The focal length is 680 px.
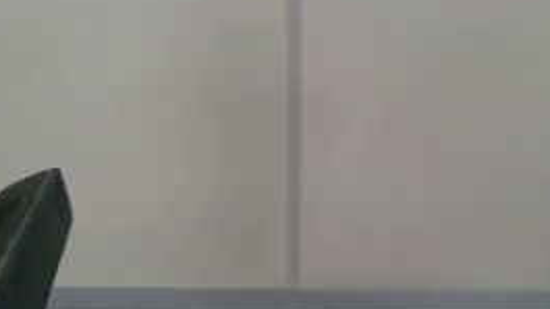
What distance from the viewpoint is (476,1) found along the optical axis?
0.57 m

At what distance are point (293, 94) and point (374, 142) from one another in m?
0.10

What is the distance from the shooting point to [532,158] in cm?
67.5

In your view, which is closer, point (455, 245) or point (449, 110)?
point (449, 110)

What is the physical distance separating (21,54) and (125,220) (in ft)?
0.70

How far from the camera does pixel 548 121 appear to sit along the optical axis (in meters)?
0.65

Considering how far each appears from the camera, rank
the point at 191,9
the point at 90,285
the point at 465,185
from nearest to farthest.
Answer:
1. the point at 191,9
2. the point at 465,185
3. the point at 90,285

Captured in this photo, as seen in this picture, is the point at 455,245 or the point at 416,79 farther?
the point at 455,245

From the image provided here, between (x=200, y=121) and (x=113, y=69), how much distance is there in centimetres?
9.4

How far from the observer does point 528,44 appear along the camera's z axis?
1.962 feet

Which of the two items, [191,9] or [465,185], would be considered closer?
[191,9]

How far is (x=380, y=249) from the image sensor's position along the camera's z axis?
2.493 ft

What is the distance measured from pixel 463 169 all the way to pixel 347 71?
16.6cm

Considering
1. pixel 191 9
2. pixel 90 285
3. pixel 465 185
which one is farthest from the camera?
pixel 90 285

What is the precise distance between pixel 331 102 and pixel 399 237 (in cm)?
19.5

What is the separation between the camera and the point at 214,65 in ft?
2.03

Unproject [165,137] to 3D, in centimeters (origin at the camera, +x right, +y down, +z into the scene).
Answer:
(-10.8, -1.5, 67.2)

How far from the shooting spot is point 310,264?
77.6cm

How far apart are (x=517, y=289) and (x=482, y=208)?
0.15 m

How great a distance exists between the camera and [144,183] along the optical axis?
710mm

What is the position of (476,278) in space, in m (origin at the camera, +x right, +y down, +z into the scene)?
(0.236, 0.147, 0.788)

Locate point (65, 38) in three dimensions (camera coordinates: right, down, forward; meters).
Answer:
(-0.184, -0.101, 0.608)

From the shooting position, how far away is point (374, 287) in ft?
2.64
